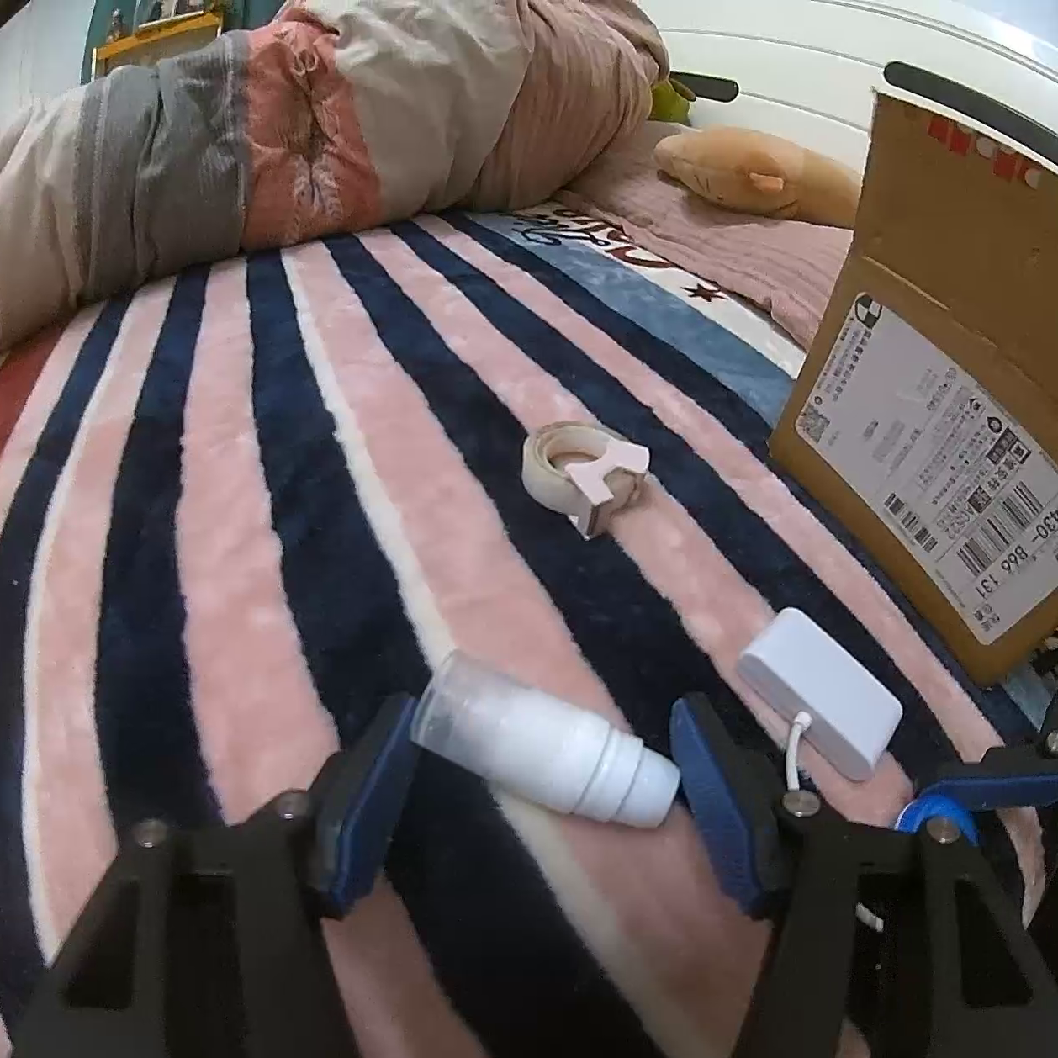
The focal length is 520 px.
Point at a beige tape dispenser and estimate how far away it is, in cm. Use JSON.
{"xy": [586, 478], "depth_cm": 16.7}
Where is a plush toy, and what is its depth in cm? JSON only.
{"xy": [759, 172], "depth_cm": 32.2}
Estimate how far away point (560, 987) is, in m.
0.084
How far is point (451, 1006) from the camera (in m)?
0.078
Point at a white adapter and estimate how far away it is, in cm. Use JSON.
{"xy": [821, 702], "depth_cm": 12.6}
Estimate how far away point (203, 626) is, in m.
0.125
